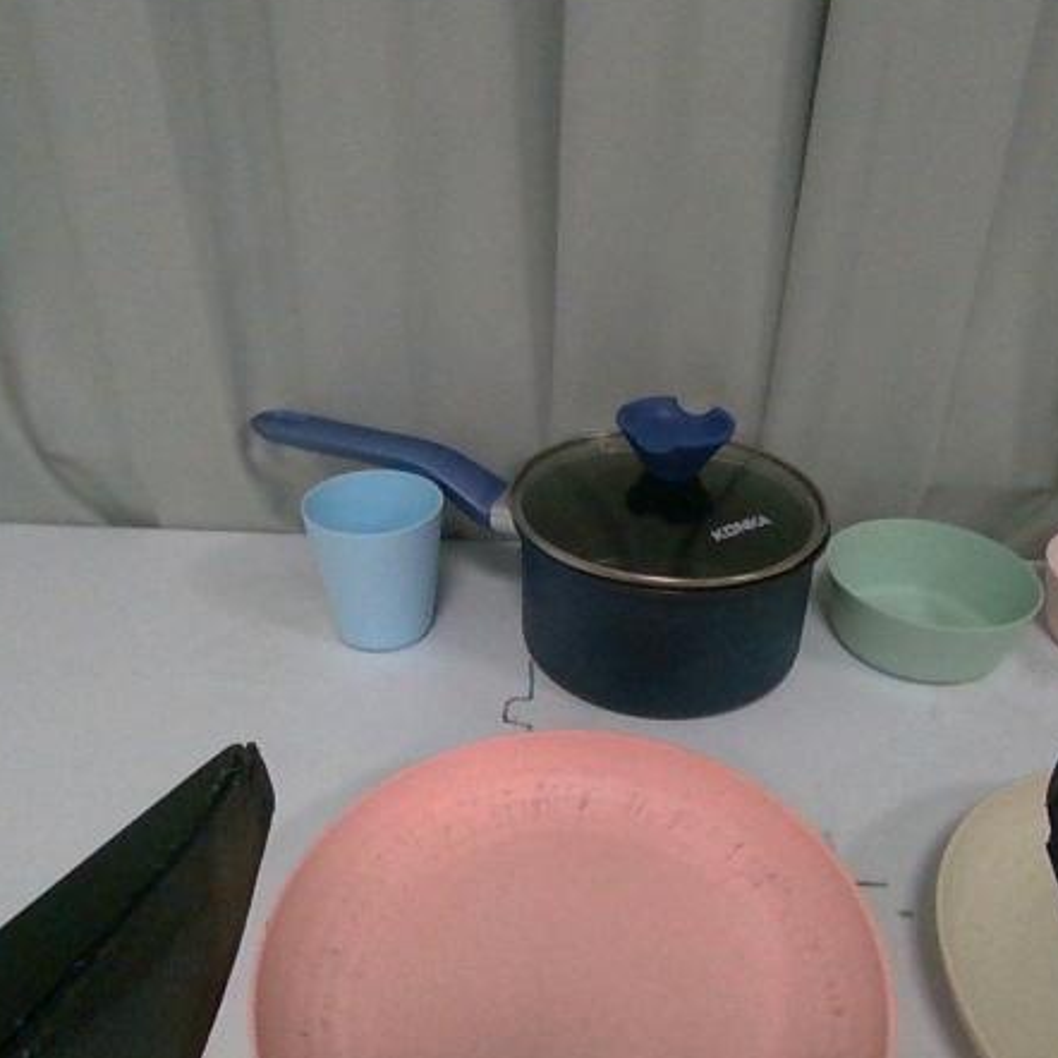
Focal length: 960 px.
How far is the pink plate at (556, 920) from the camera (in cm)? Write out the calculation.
Real size: about 22.3 cm
Edge pixels: (269, 921), (872, 921)
Size in pixels = 872 - 269 = 603 px
Distance = focal length * real size / size in pixels = 960 * 22.3 / 603 = 35.5 cm
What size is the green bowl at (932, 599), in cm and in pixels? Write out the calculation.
Real size: about 11.7 cm
Edge pixels: (827, 602), (1040, 602)
Size in pixels = 1040 - 827 = 213 px
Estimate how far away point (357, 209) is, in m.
0.51
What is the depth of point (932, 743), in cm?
49.2
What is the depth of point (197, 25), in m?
0.47
